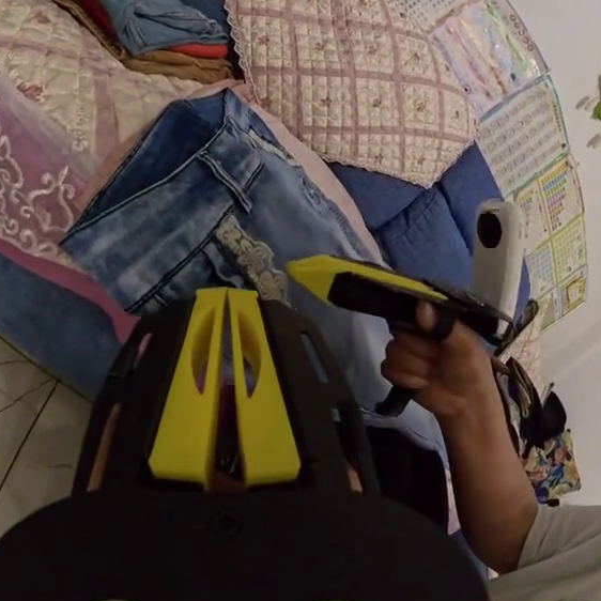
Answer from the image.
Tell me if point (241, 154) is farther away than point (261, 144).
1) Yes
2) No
2

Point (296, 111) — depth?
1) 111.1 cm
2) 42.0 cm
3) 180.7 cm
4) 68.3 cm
4

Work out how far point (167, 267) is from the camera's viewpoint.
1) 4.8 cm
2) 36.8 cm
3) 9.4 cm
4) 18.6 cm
4

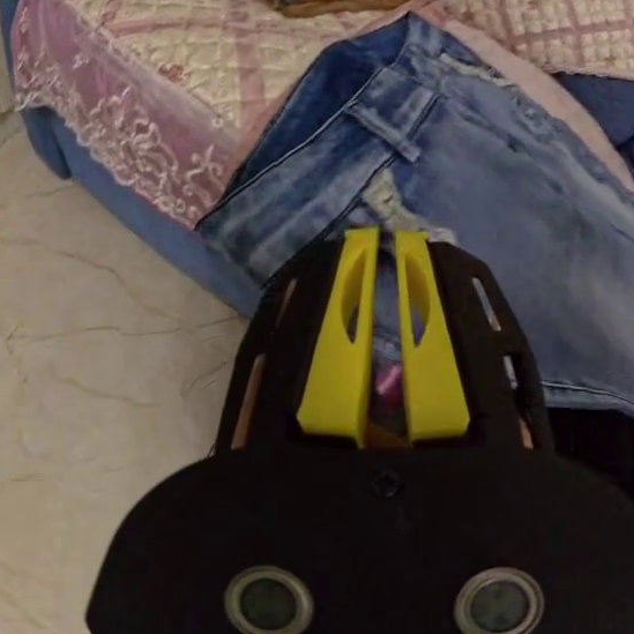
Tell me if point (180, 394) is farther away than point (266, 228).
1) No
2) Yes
2

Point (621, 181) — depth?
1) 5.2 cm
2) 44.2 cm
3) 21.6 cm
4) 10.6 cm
2

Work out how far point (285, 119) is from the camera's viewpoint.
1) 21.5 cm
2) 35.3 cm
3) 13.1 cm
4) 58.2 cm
1

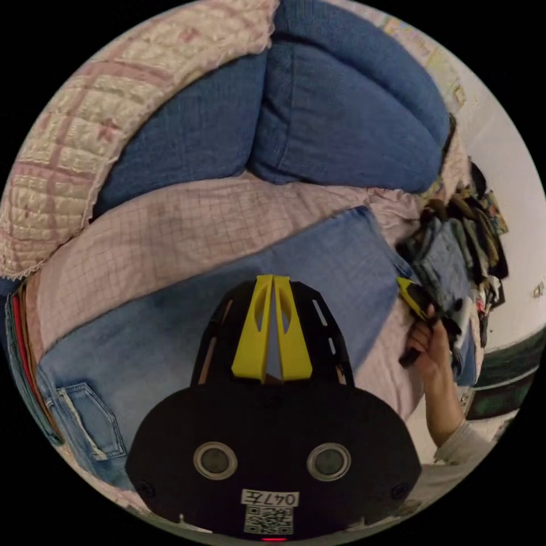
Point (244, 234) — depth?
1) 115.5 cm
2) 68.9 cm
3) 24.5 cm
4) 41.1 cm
3

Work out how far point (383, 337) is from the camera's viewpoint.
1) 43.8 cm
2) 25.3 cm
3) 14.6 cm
2

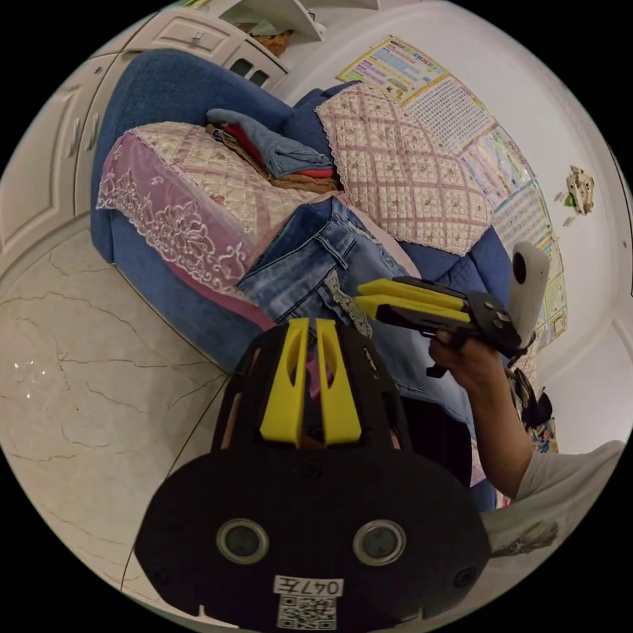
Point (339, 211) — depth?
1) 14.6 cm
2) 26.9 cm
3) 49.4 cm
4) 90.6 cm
3

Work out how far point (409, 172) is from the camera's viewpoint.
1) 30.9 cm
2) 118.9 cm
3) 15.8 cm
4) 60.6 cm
4

